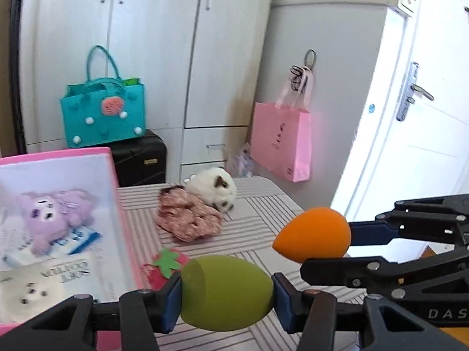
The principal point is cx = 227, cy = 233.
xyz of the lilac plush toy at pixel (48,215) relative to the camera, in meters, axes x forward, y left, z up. (0.330, 0.237, -0.004)
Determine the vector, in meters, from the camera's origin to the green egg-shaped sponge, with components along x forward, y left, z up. (0.125, -0.001, -0.037)
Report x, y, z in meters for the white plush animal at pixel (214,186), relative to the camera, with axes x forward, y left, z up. (0.445, 0.018, 0.041)
